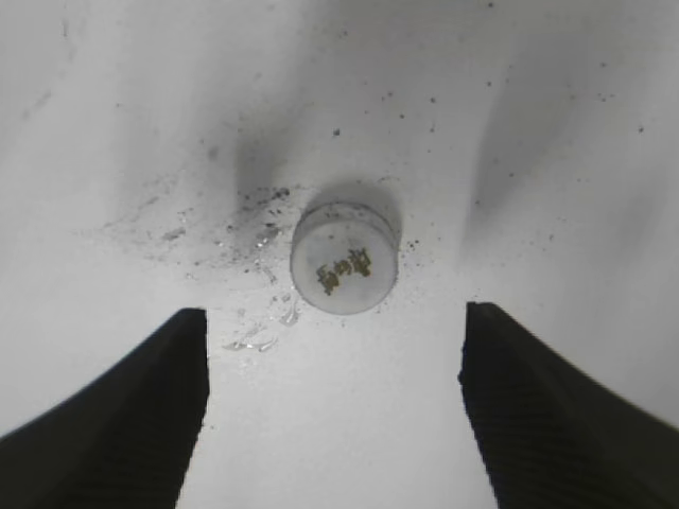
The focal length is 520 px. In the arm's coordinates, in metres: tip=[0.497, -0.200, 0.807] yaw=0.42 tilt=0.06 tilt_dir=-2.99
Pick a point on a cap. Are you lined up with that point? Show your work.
Cap: at (345, 260)
Going straight down, the gripper lands at: (340, 296)
Gap right in the image ~ 0.001 m
Gap up in the image ~ 0.010 m
Image right, in the arm's axes = (cos(yaw), sin(yaw)) = (cos(0.42), sin(0.42)) = (0.913, 0.408)
Image up, in the arm's axes = (-sin(yaw), cos(yaw)) = (-0.408, 0.913)
Move = gap right * image right + gap up * image up = 0.001 * (0.913, 0.408) + 0.010 * (-0.408, 0.913) = (-0.003, 0.010) m
Target = tip + move = (0.497, -0.200) + (-0.003, 0.010) = (0.494, -0.190) m
Length of the move = sqrt((-0.003)**2 + 0.010**2) = 0.010 m
Lined up (within 0.02 m)? 0.010 < 0.02, so yes
